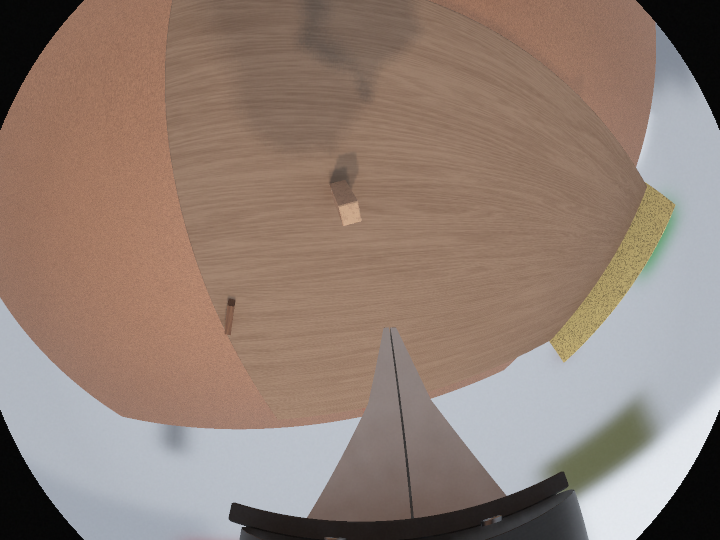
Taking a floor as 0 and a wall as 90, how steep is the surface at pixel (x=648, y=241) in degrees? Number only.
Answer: 90
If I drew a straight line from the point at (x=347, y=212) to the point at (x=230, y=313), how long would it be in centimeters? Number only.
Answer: 20.2
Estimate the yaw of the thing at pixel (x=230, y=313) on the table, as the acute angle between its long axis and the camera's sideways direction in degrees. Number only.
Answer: 63
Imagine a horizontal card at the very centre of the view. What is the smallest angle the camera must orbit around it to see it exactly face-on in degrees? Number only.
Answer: 43
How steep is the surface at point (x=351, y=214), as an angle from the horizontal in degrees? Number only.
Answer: 0
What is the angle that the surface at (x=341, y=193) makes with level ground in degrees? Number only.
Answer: 90
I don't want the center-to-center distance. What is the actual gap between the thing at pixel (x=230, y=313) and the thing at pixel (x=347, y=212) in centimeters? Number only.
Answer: 17.2
